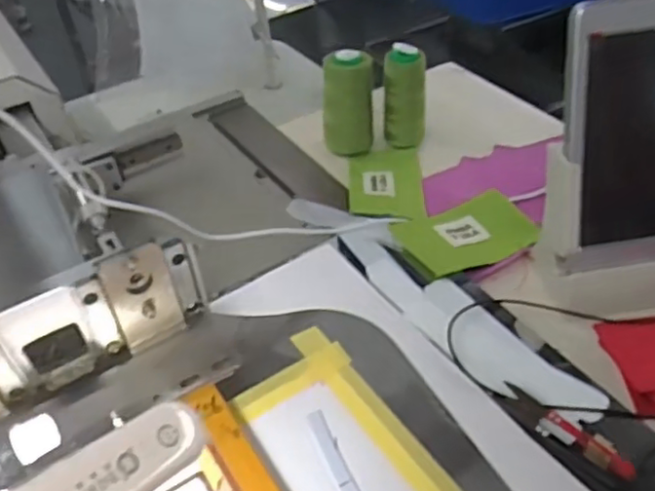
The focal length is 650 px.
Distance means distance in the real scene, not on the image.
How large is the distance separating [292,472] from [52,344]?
206 millimetres

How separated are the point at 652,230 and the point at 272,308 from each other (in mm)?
350

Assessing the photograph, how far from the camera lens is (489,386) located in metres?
0.485

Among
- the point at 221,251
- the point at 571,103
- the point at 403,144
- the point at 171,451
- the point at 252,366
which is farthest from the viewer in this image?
the point at 403,144

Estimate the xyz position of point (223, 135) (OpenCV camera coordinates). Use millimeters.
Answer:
(-124, -131, 786)

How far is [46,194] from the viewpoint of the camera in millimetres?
532

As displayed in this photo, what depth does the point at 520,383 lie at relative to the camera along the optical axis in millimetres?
487

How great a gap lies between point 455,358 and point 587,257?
201 millimetres

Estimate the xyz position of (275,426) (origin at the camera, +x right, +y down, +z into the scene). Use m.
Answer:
(-0.038, 0.132, 0.477)

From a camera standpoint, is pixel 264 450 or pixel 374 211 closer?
pixel 264 450

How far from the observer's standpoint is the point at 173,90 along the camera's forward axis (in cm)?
108.7

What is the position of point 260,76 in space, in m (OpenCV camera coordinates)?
(-0.111, -0.282, 1.091)

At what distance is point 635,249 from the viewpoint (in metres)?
0.596

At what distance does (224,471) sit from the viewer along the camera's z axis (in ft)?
1.403

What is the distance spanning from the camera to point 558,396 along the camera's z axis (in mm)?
481

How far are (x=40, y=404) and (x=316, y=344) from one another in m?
0.208

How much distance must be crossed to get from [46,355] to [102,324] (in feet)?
0.190

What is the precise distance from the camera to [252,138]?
80.0 cm

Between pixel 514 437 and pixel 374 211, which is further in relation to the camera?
pixel 374 211

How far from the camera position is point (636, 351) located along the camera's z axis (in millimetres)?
515

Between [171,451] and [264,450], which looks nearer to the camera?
[171,451]

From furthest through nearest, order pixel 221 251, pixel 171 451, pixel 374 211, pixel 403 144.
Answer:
pixel 403 144 → pixel 374 211 → pixel 221 251 → pixel 171 451

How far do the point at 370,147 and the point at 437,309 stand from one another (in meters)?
0.281
